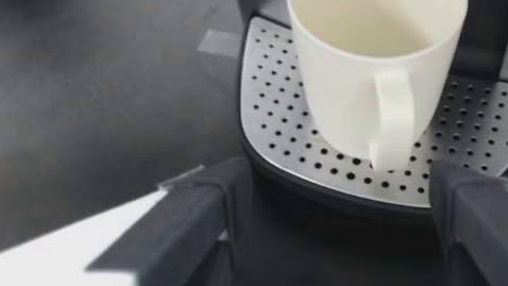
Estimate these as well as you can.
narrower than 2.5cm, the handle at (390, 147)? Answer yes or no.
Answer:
yes
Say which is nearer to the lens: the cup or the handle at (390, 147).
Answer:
the handle
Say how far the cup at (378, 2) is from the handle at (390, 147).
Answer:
8.7cm
